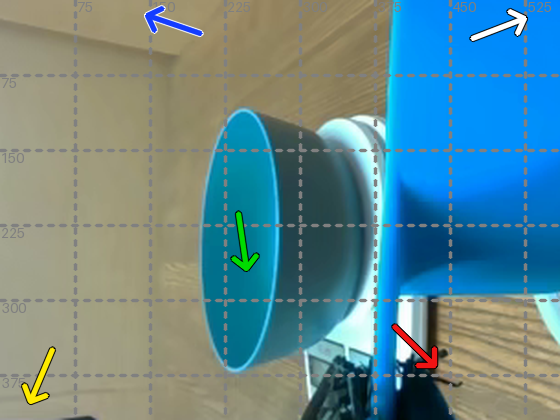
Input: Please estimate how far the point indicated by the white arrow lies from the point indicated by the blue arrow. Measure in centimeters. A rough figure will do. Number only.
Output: 86
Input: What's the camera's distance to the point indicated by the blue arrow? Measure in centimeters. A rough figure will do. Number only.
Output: 87
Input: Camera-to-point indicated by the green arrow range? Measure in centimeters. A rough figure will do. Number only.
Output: 47
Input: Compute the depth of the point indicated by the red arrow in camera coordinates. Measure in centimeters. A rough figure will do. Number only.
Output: 36
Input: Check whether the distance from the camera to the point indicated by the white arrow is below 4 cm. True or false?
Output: False.
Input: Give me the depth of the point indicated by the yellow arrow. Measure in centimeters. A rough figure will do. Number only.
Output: 109
